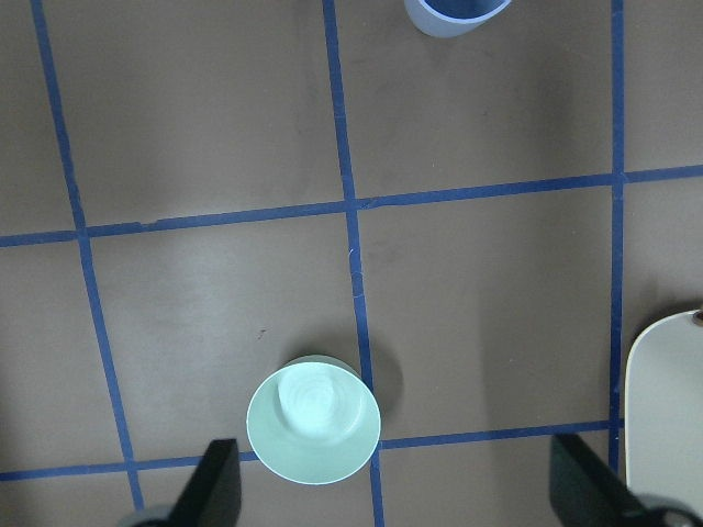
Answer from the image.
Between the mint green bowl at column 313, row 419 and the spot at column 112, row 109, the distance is 33.6 centimetres.
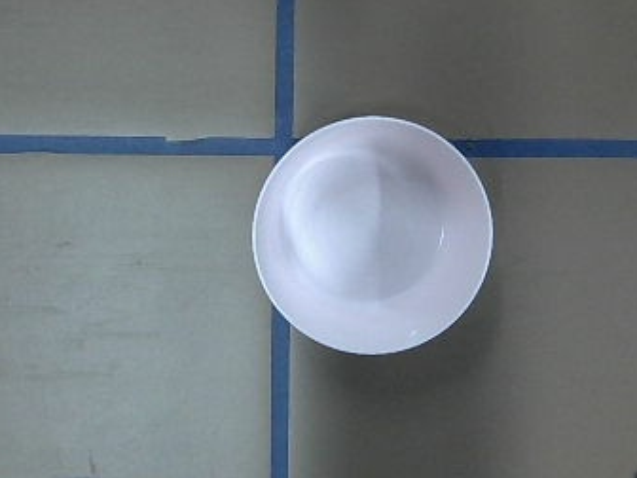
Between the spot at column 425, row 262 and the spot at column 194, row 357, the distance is 13.8 centimetres.
